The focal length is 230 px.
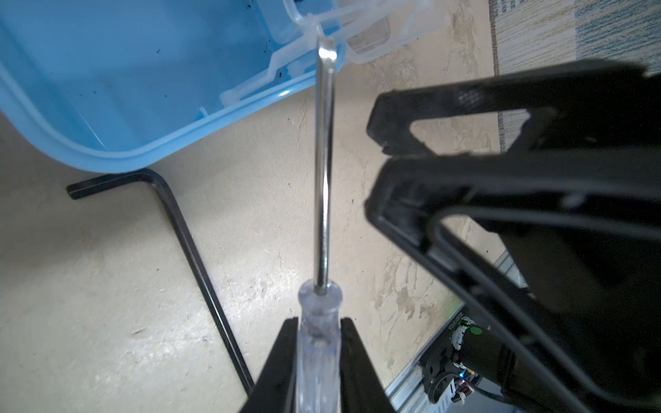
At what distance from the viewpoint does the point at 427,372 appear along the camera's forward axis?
12.68 inches

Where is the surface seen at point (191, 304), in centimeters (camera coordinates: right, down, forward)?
(-9.0, 7.0, 16.6)

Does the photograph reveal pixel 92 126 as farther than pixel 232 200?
No

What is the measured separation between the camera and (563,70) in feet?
0.235

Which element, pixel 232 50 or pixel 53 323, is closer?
pixel 53 323

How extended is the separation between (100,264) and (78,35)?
0.123 meters

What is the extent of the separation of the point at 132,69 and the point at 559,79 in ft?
0.671

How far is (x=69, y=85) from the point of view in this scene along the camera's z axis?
0.413 feet

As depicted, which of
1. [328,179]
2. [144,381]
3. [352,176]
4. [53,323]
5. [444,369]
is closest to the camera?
[328,179]

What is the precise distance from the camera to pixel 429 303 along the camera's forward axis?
335mm

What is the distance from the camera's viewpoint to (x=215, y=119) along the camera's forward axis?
0.104 metres

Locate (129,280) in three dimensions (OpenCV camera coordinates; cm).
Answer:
(-11.9, 4.8, 14.6)

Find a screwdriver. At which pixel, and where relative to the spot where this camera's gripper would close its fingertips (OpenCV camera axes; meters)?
(324, 179), offset (0.002, -0.056, -0.031)

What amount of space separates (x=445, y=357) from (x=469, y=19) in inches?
20.13

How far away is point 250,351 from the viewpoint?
0.190 meters

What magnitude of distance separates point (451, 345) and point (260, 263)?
33.5 cm

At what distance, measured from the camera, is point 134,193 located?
0.147 m

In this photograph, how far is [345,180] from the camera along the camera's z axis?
244 mm
